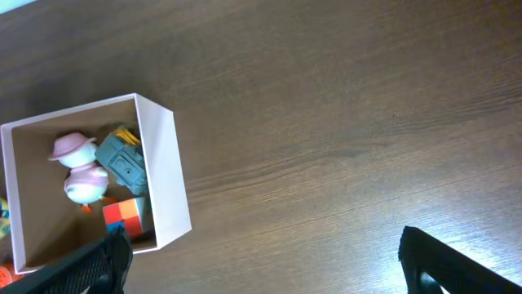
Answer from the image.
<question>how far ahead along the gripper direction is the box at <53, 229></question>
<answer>It's 21.6 cm.</answer>
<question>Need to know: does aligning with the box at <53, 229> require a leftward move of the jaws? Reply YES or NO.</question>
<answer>YES</answer>
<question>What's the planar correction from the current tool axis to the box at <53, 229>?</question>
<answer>You'd move 29.3 cm to the left and 19.1 cm down.</answer>
